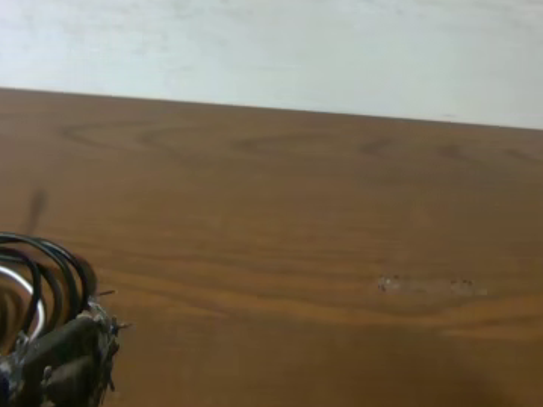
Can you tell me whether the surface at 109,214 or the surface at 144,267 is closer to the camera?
surface at 144,267
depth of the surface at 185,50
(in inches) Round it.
24
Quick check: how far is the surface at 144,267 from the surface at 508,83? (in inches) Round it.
18
